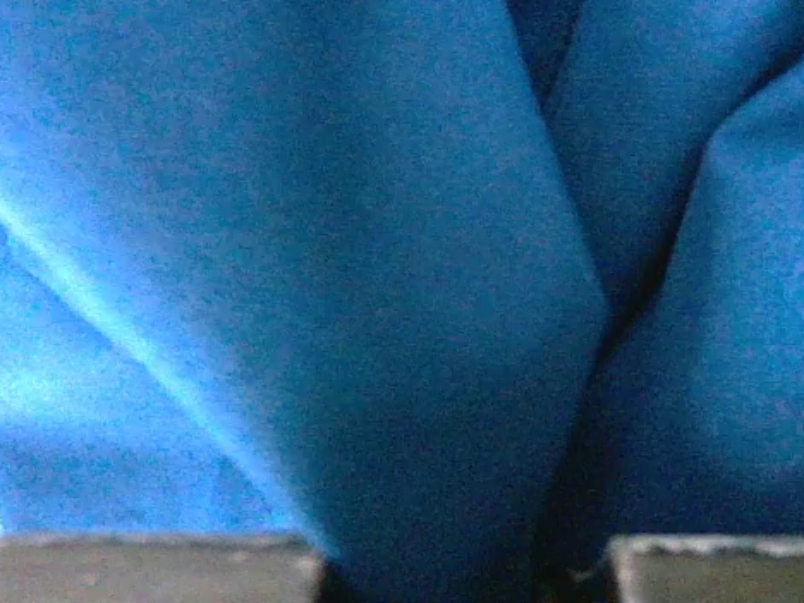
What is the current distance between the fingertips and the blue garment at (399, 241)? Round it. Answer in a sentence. From the end effector fingertips to the blue garment it is 8 cm.
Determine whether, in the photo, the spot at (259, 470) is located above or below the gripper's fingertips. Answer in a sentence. In the photo, the spot at (259, 470) is below the gripper's fingertips.
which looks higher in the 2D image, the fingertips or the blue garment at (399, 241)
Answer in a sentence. The blue garment at (399, 241) is higher in the 2D image.
